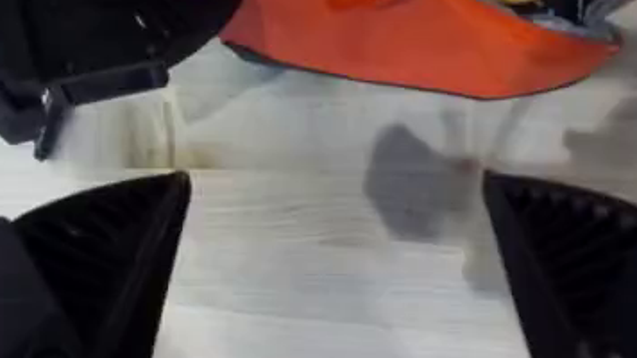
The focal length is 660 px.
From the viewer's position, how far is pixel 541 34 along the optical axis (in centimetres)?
28.9

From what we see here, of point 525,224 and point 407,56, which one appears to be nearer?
point 525,224

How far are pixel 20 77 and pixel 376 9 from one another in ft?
0.530

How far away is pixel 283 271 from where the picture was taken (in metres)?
0.415

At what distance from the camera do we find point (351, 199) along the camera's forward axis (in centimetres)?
39.4

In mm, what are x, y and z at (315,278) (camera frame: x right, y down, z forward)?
(-2, 60, 407)

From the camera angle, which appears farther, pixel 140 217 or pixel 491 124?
pixel 491 124

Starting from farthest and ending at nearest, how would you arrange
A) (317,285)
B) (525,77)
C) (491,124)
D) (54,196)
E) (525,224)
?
(54,196), (317,285), (491,124), (525,77), (525,224)

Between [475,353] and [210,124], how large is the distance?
0.702 feet

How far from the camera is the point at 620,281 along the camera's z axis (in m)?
0.124

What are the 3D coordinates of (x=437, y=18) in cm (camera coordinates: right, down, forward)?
(5.6, -7.5, 30.3)

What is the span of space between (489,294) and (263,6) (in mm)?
199

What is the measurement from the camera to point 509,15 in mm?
287

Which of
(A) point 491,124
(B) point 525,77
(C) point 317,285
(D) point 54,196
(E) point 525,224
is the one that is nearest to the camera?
(E) point 525,224

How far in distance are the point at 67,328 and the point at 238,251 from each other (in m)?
0.309

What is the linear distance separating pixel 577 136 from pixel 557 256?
0.731ft

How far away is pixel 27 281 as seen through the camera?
5.03 inches

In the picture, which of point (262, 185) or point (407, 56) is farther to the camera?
point (262, 185)

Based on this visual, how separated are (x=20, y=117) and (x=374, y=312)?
223 mm

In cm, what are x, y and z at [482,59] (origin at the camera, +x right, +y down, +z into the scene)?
(8.0, -5.8, 31.4)

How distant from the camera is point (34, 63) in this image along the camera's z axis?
10.41 inches

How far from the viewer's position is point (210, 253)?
435 millimetres

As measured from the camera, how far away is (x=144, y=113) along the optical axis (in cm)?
44.7
